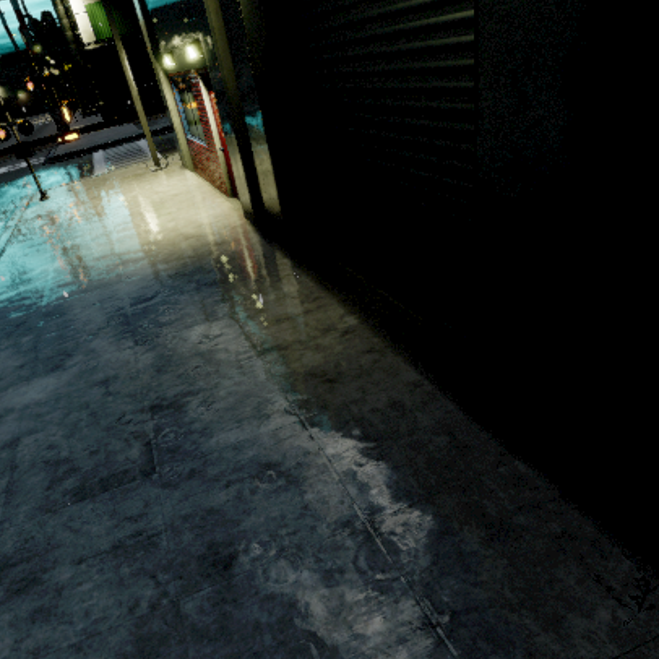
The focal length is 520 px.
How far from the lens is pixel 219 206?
1123cm

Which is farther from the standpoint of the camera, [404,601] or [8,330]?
[8,330]

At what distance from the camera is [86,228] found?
11878 millimetres

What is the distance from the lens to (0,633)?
280 cm

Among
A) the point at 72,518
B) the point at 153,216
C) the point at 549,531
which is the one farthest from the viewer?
the point at 153,216

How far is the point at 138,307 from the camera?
7.06 metres

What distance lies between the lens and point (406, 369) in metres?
4.68

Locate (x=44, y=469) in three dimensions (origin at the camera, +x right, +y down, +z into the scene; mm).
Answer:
(-2457, 1210, 4162)

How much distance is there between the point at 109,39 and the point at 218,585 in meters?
47.8

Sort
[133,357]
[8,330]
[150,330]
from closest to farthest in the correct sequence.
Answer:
[133,357]
[150,330]
[8,330]

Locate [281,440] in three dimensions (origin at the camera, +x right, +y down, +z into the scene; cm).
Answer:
(-39, 90, 405)

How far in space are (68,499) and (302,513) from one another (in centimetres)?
192

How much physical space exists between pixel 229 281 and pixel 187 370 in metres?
2.31

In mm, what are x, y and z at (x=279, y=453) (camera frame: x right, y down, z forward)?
(-390, 971, 3914)

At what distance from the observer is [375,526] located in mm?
3165

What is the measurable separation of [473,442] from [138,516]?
246cm

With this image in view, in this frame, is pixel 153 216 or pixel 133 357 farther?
pixel 153 216

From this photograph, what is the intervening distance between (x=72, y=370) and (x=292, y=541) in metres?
3.85

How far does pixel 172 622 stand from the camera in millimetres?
2735

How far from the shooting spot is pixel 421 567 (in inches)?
113

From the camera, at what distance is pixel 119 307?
283 inches

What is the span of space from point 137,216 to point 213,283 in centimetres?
564
